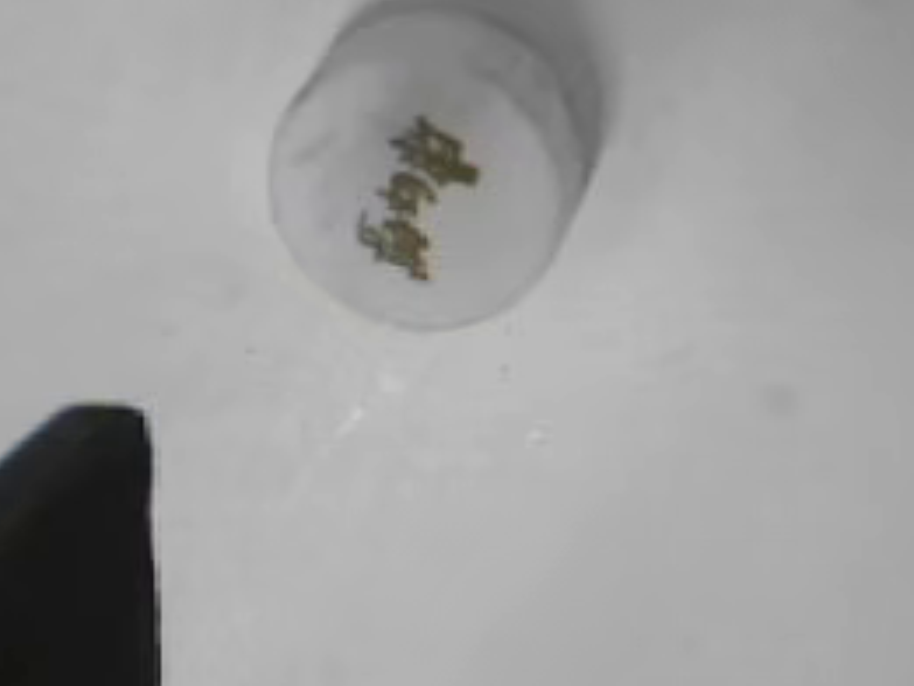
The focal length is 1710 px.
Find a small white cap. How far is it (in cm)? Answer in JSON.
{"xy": [425, 173], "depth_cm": 16.2}
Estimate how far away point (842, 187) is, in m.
0.171
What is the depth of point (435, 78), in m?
0.161
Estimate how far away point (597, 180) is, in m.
0.175
